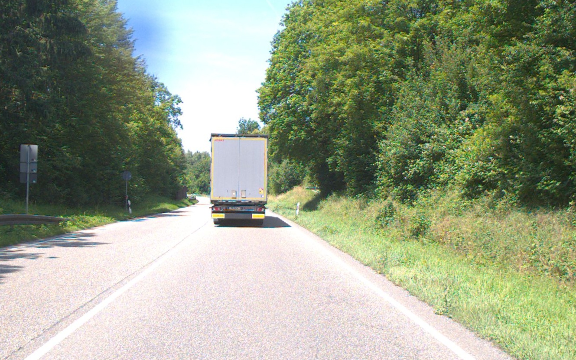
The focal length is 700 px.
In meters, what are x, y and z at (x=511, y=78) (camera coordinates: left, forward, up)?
(-5.48, 17.39, 2.38)

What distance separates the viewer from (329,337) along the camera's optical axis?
7591 millimetres

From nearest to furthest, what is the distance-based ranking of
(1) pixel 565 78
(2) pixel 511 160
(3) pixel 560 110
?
(3) pixel 560 110
(1) pixel 565 78
(2) pixel 511 160

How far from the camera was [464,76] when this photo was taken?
2773 centimetres

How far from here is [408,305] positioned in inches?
394

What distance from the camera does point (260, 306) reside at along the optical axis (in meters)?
9.70

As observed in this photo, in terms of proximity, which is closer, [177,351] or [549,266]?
[177,351]

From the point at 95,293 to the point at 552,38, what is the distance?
1127 cm

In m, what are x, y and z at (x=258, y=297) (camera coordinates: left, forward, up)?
(0.45, 10.34, -1.66)

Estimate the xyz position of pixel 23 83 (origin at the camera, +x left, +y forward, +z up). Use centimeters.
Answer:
(1154, 3021, 400)

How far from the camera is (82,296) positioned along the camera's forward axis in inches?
405

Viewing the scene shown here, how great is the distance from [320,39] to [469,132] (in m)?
21.8

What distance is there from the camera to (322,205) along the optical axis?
54762mm

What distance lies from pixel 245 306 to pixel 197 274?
12.4ft

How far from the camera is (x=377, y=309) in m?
9.68

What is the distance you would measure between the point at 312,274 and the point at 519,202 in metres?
8.68

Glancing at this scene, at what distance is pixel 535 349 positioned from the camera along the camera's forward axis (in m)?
6.60

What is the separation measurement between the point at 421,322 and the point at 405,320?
216 millimetres

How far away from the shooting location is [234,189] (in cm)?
3039

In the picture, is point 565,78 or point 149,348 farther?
point 565,78

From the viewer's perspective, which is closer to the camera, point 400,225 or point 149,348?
point 149,348

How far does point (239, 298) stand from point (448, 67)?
2053 cm

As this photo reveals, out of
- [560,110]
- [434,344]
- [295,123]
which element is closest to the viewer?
[434,344]
